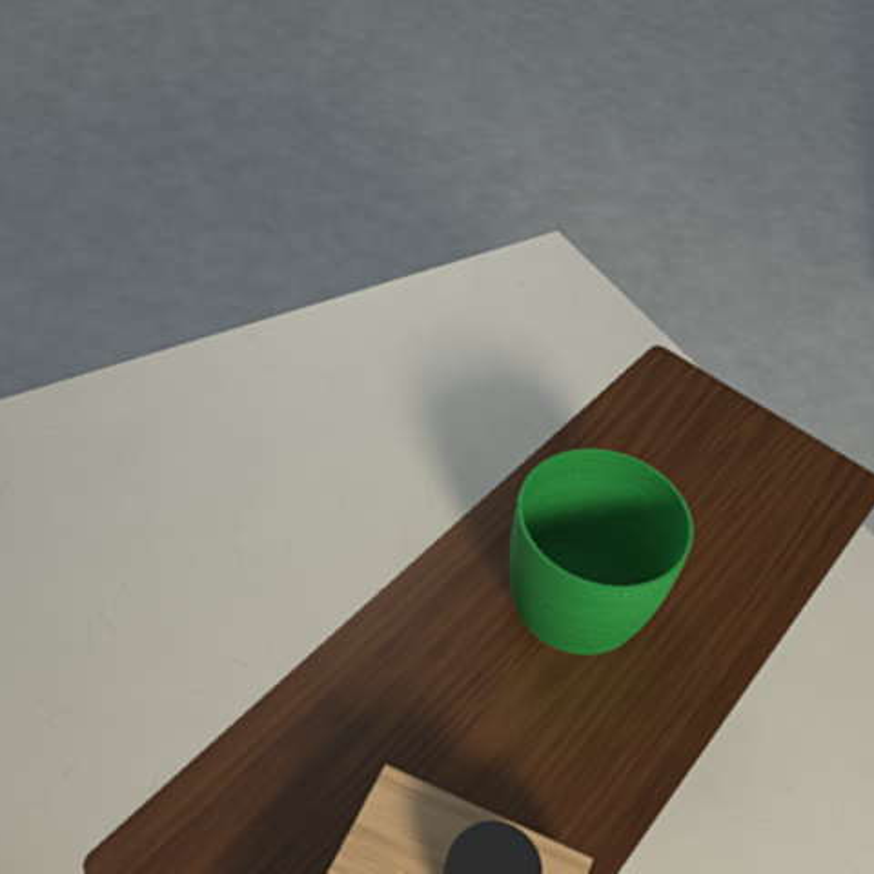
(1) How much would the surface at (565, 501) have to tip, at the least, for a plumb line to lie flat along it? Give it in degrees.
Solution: 7
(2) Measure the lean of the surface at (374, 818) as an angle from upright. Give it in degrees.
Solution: 90
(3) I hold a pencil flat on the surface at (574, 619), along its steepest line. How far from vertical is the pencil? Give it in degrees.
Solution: 5
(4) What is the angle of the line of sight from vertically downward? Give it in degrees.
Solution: 43
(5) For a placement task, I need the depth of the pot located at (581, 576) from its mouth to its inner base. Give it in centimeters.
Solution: 9
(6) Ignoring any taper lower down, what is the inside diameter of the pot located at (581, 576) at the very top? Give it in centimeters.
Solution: 12
